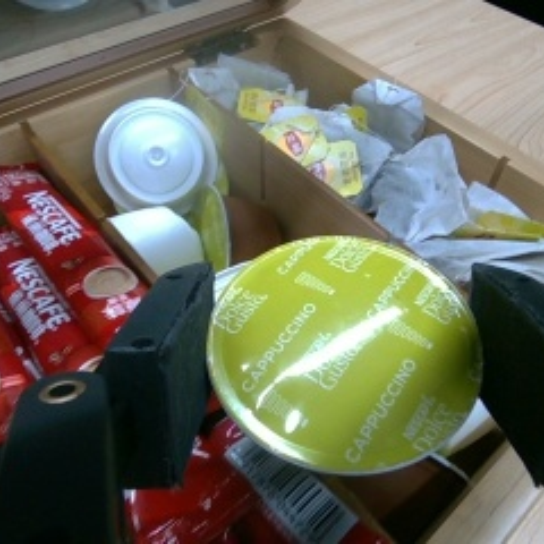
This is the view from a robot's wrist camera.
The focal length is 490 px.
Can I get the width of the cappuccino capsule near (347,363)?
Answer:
Approximately 46mm
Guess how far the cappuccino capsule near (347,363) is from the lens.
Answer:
Approximately 80mm
